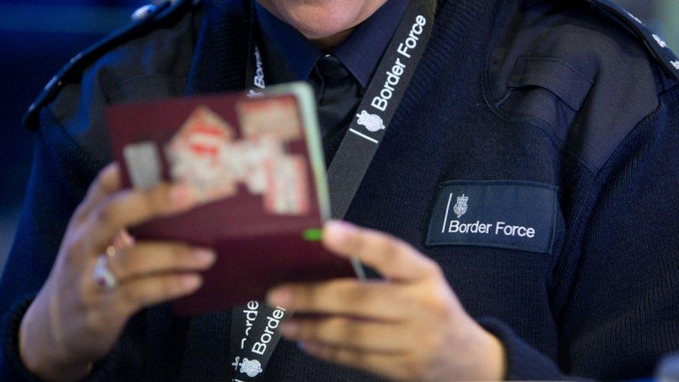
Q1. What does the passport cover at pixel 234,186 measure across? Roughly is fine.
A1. 13 cm.

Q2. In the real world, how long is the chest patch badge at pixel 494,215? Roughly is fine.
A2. 10 cm.

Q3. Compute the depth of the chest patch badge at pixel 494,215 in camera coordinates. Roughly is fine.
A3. 112 cm.

